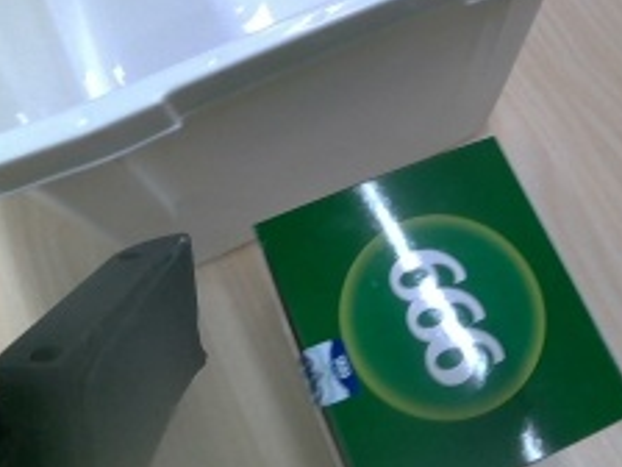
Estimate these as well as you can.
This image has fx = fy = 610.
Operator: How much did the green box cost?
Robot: The photo doesn't show a price, so I can't tell how much it cost.
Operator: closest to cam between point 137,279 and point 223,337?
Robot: Point 137,279
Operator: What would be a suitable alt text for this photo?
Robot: A green box with a round emblem lies on a light wood-look surface beside a white plastic bin, with a dark gripper finger at the left.
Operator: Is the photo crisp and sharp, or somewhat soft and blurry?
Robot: The photo is somewhat soft and blurry.
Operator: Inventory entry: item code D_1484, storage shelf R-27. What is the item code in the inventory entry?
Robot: The item code is D_1484.
